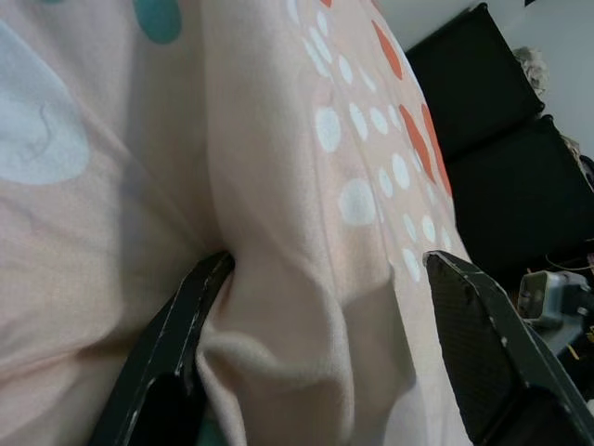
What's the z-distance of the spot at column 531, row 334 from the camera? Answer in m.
0.073 meters
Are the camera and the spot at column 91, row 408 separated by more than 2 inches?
Yes
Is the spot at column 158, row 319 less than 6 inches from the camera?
Yes
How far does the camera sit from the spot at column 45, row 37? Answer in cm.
8.0 centimeters
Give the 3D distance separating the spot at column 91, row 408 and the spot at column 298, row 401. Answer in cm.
3.8 centimeters
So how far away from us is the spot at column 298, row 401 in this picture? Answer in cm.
7.2 centimeters
